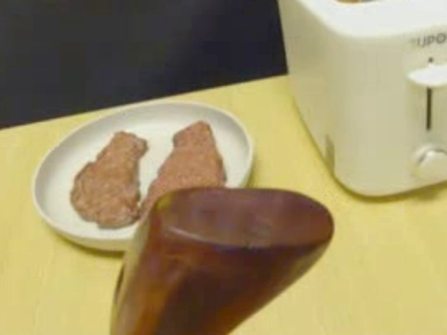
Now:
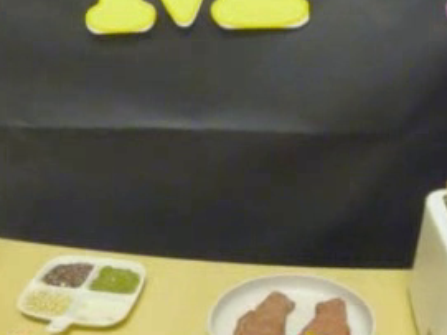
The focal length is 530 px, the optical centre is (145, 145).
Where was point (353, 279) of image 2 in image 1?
[217, 97]
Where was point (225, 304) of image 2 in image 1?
[55, 162]
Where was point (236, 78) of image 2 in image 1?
out of view
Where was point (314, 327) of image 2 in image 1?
[173, 165]
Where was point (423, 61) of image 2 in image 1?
out of view
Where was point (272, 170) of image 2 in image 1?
[91, 5]
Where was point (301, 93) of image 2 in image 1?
out of view
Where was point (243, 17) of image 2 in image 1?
out of view
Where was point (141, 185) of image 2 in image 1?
out of view
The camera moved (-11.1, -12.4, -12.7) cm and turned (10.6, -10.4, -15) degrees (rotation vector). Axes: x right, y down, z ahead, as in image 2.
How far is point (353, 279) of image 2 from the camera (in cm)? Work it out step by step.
In image 1: (217, 97)
Lens distortion: too large to triangulate
Depth: about 68.5 cm
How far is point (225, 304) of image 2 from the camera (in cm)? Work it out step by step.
In image 1: (55, 162)
Lens distortion: too large to triangulate
Depth: about 64.6 cm
